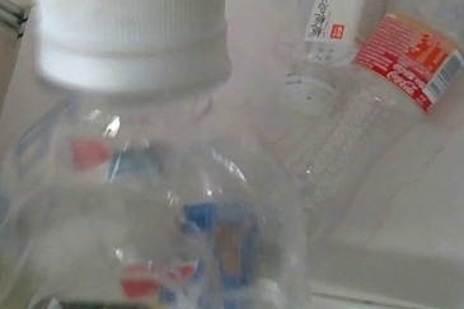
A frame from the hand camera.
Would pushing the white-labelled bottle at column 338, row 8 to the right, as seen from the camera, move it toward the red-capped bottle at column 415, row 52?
Yes

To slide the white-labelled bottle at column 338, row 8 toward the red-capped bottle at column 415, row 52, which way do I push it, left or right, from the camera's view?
Right

